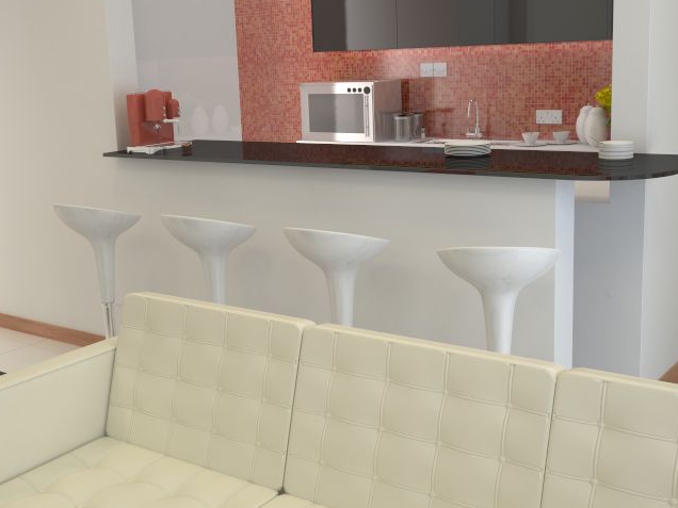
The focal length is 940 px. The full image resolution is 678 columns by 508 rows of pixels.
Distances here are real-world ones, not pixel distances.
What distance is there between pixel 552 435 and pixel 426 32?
203 inches

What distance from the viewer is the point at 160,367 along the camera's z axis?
10.2ft

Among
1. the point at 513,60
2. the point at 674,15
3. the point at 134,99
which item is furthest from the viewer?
the point at 513,60

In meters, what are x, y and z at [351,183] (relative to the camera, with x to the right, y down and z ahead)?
(0.06, -0.32, 4.31)

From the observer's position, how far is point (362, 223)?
4316 mm

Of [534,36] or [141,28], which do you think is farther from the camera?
[534,36]

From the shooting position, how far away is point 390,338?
2632mm

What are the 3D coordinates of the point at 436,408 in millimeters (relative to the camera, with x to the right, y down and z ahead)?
(257, 408, 2515)

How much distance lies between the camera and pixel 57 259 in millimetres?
5702

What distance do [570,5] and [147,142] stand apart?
3.09 meters

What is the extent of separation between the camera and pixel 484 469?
242cm

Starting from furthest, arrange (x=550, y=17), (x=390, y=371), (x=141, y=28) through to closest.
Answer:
(x=550, y=17), (x=141, y=28), (x=390, y=371)

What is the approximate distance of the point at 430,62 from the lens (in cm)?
747

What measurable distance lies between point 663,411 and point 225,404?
1.32m

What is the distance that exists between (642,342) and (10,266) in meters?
3.88

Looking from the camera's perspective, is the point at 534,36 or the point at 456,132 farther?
the point at 456,132

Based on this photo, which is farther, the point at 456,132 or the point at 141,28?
the point at 456,132

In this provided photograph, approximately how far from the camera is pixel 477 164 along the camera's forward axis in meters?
4.01

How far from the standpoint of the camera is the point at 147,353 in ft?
10.3

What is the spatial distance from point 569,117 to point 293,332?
4643 mm

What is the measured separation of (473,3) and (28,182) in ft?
11.0

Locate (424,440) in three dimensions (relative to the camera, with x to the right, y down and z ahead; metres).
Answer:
(0.23, 0.50, 2.53)

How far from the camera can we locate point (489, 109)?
23.8 feet
